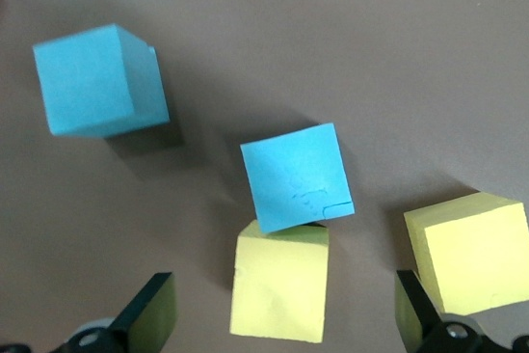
If someone viewed this photo upside down, would the light blue cube at column 294, row 176 look lower than the yellow cube at column 280, row 282 to them?
A: yes B: no

A

Treating the picture as a map oriented with north at the top, which is further south: the light blue cube at column 294, row 176 or the yellow cube at column 280, row 282?
A: the yellow cube B: the light blue cube

A

